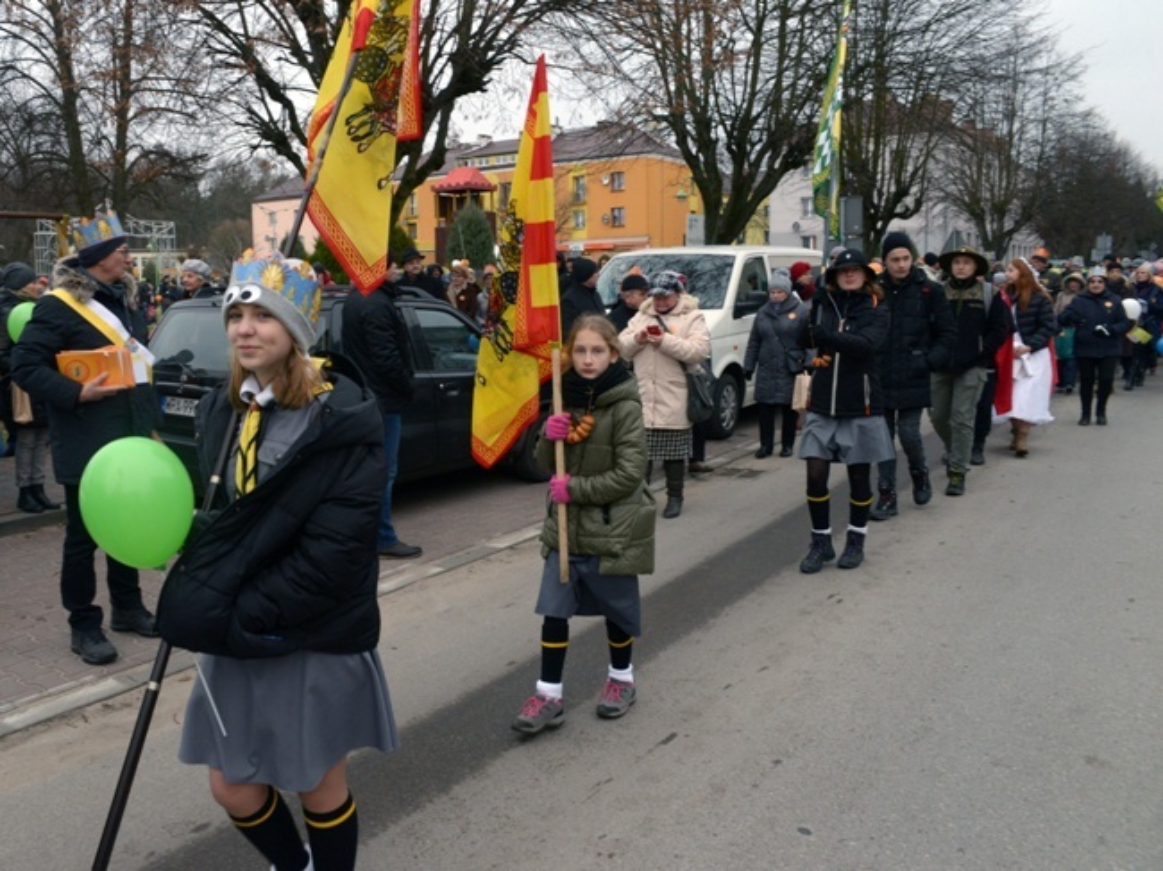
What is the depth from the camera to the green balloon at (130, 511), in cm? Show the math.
Edge pixels: (138, 437), (138, 570)
Physical span across the view ≈ 32.4 cm
Span in the image = 570 − 437 = 133 px
Focal length ≈ 1020 px
Depth = focal length × physical span / span in the image = 1020 × 32.4 / 133 = 248.5 cm
